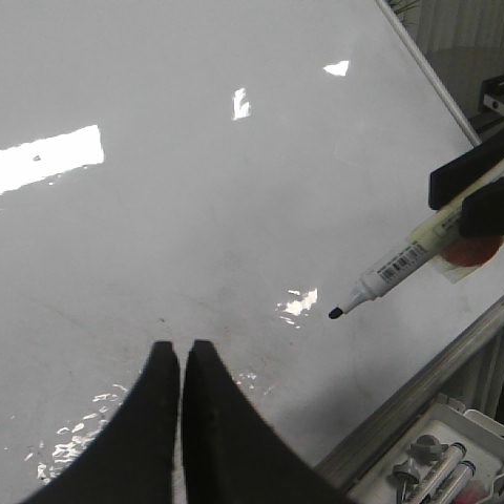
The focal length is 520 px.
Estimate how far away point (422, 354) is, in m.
0.408
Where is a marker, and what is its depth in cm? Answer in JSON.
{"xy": [436, 233], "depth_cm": 24.6}
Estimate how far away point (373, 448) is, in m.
0.344
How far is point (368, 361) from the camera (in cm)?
37.9
